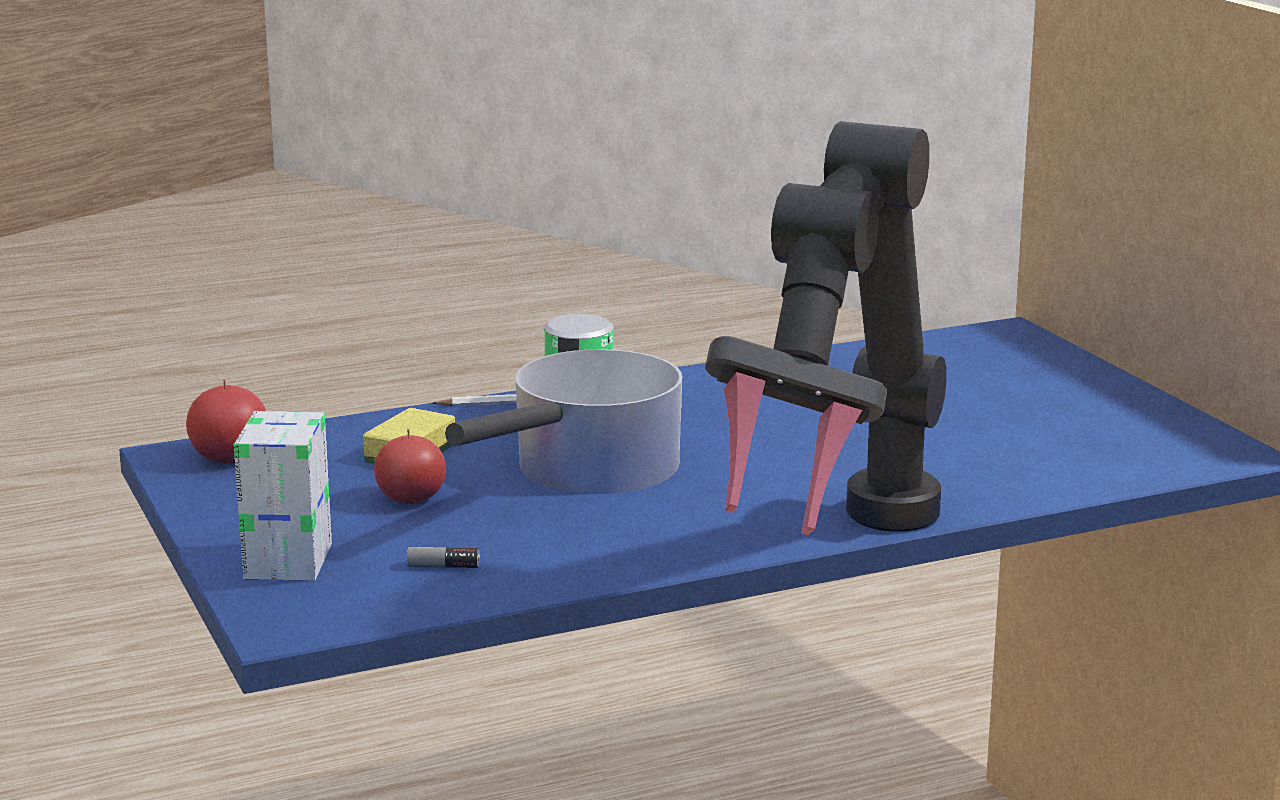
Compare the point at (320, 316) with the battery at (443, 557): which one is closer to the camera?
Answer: The battery at (443, 557)
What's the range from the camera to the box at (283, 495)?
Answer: Roughly 6.4 ft
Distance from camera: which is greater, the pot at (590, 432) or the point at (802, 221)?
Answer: The pot at (590, 432)
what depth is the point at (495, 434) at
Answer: Roughly 6.7 ft
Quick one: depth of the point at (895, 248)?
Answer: Roughly 6.3 ft
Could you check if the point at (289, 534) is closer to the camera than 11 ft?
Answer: Yep
